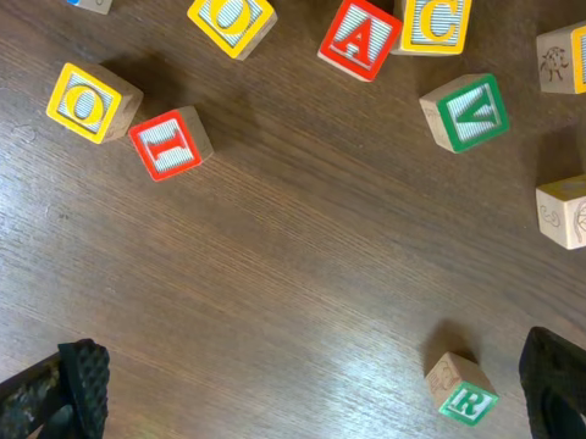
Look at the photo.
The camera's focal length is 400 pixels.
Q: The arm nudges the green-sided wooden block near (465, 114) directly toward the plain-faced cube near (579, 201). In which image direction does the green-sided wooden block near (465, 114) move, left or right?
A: right
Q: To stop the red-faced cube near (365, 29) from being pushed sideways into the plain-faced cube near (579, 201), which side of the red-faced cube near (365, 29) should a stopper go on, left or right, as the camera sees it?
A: right
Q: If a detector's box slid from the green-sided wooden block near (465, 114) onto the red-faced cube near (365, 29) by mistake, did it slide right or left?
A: left
